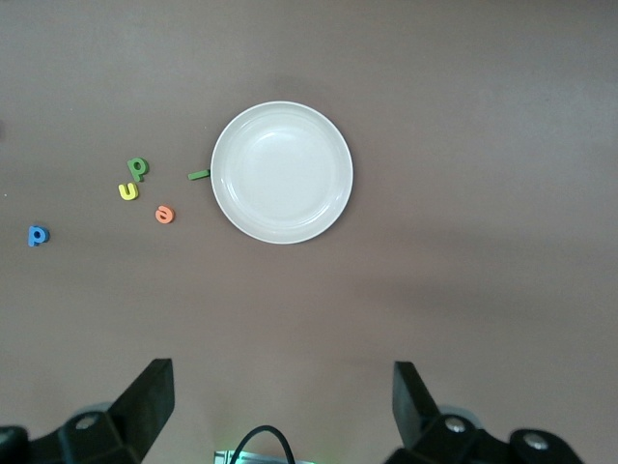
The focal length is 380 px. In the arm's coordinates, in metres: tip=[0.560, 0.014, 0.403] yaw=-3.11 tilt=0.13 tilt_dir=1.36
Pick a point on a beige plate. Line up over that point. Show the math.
Beige plate: pixel (281, 173)
Where the gripper would land: (309, 209)
Offset right in the picture ~ -0.040 m
Offset up in the picture ~ 0.052 m
Picture right, in the arm's axes = (cos(yaw), sin(yaw)) = (cos(-3.11), sin(-3.11)) = (-1.000, -0.032)
Picture up, in the arm's axes = (-sin(yaw), cos(yaw)) = (0.032, -1.000)
Move = offset right * picture right + offset up * picture up = -0.040 * (-1.000, -0.032) + 0.052 * (0.032, -1.000) = (0.042, -0.051) m
Target = tip + move = (0.560, 0.014) + (0.042, -0.051) = (0.602, -0.037) m
Distance to move = sqrt(0.042**2 + (-0.051)**2) = 0.066 m
Lined up before the move (within 0.02 m)? 0.066 >= 0.02, so no
